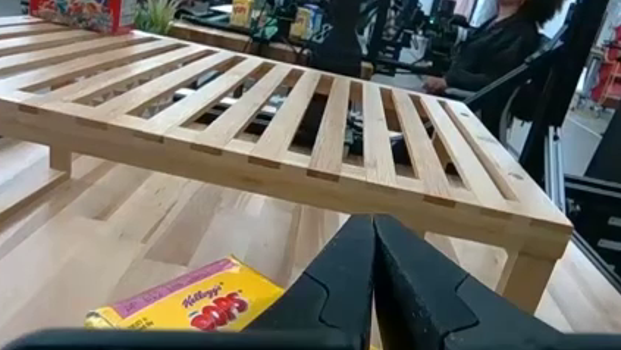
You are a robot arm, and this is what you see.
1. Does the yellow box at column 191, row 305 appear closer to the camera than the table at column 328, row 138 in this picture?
Yes.
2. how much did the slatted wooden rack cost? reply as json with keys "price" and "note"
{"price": null, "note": "can't tell the price from the photo"}
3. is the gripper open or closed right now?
the gripper looks closed, with its two black fingers together at the tips.
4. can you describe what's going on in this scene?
a black gripper is reaching in over a light wood surface, near a yellow kellogg's pops package lying in front of a raised slatted wooden rack. a red box and a bit of green plant are at the back left. behind the rack there's a cluttered workspace with black equipment and a person in dark clothes.
